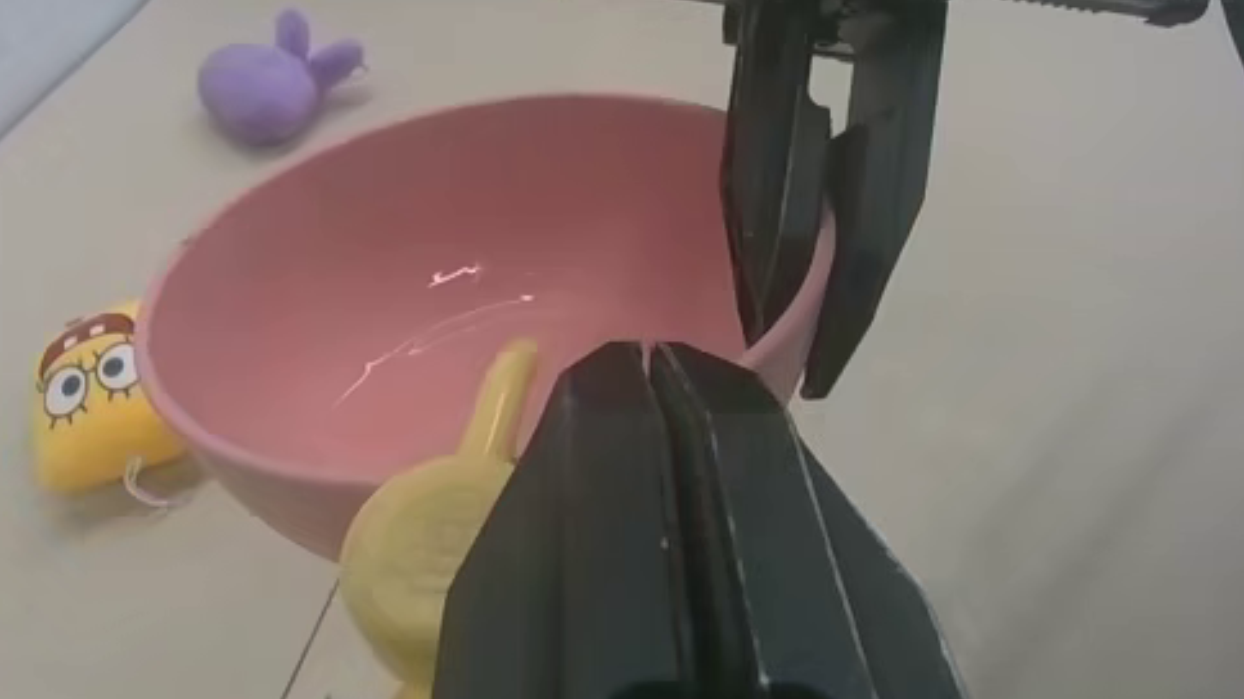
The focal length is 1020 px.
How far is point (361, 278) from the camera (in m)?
0.232
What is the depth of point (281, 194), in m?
0.225
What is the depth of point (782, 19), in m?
0.163
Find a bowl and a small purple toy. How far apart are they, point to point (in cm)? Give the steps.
Bowl: pixel (325, 330), depth: about 22.6 cm
Small purple toy: pixel (260, 91), depth: about 56.6 cm
Gap across the image: about 17.6 cm
Depth gap = 56.6 - 22.6 = 34.0 cm
Distance = sqrt(gap across the image^2 + depth gap^2) = sqrt(17.6^2 + 34.0^2) = 38.3 cm
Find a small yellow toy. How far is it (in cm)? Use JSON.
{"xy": [96, 427], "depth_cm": 36.9}
